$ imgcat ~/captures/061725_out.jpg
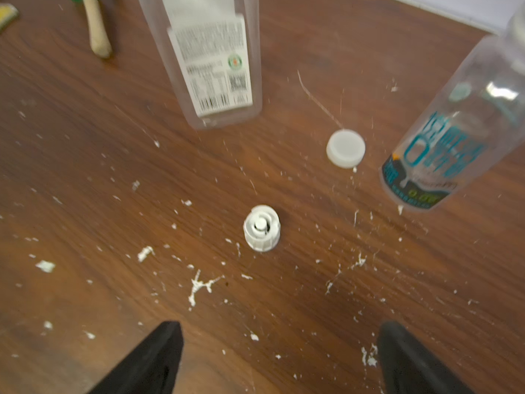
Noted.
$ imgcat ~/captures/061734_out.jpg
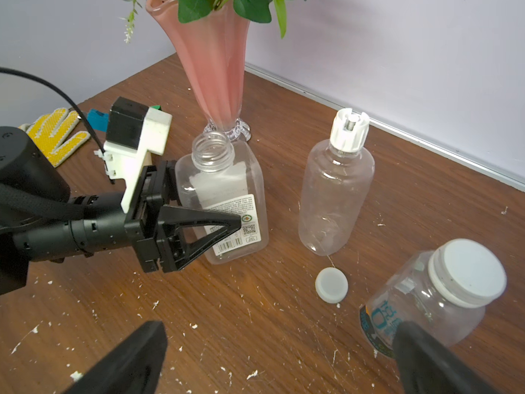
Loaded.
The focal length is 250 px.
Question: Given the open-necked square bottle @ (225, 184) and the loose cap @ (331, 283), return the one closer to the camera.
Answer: open-necked square bottle

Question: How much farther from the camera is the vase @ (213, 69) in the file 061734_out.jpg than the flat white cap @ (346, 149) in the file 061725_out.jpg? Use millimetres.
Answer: 64

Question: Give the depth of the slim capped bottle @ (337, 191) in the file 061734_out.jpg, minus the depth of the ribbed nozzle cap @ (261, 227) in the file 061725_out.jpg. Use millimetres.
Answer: 38

